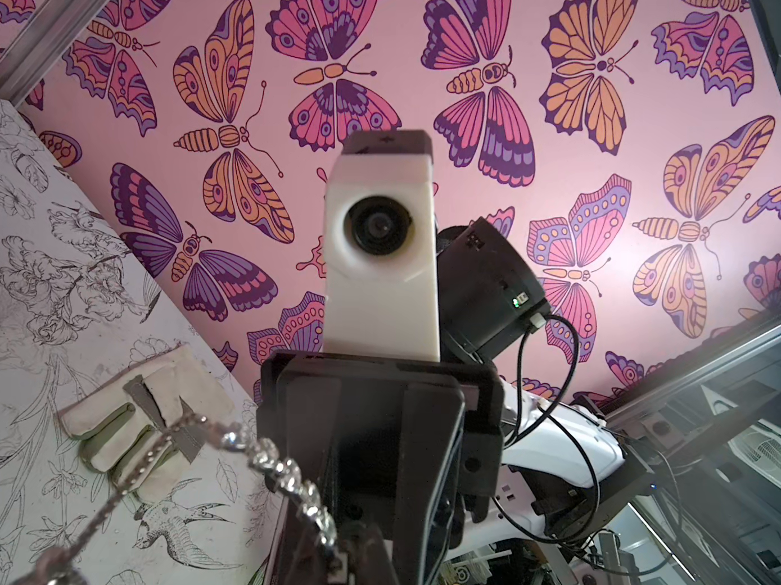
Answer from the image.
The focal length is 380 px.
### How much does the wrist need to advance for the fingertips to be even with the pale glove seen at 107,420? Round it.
0.27 meters ahead.

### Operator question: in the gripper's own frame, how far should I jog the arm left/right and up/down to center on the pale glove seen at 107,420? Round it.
To center the pale glove seen at 107,420 on the tool axis, the gripper moves 0.26 meters left and 0.18 meters down.

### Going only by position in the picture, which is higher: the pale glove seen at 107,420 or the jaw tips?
In the picture, the pale glove seen at 107,420 appears higher than the jaw tips.

